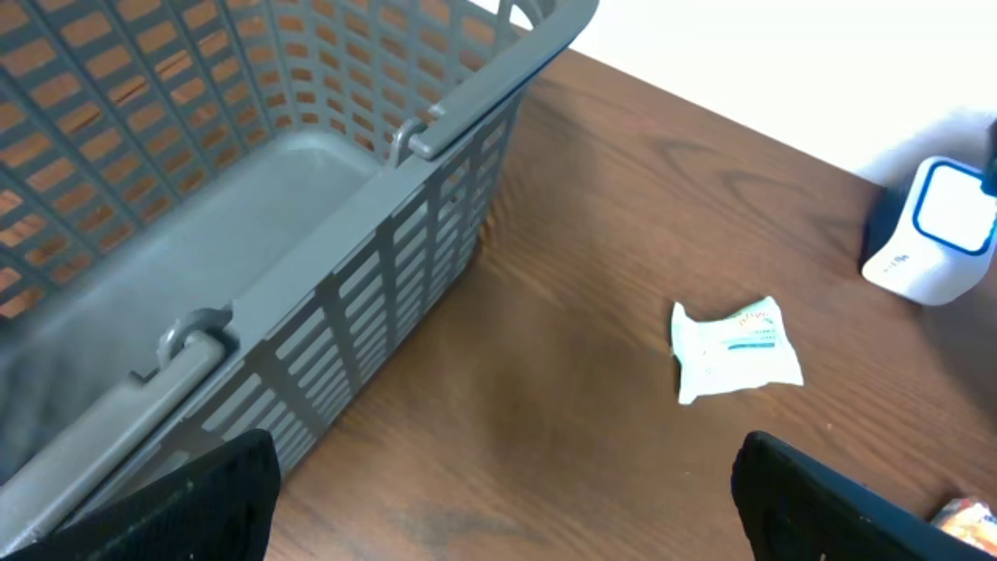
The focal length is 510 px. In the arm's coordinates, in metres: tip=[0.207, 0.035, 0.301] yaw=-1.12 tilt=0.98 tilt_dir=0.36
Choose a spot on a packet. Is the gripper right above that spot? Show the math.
Packet: at (736, 352)
Where the gripper would land: (441, 541)
Offset right in the image: about 0.242 m
Offset up in the image: about 0.146 m
Image right, in the arm's axes = (cos(yaw), sin(yaw)) = (cos(-1.12), sin(-1.12)) = (0.436, -0.900)
Image up, in the arm's axes = (-sin(yaw), cos(yaw)) = (0.900, 0.436)
Move = offset right * image right + offset up * image up = 0.242 * (0.436, -0.900) + 0.146 * (0.900, 0.436) = (0.237, -0.154) m
New position = tip + move = (0.207, 0.035) + (0.237, -0.154) = (0.444, -0.119) m
Distance to move = sqrt(0.237^2 + (-0.154)^2) = 0.283 m
Lined up (within 0.02 m)? 0.283 >= 0.02, so no
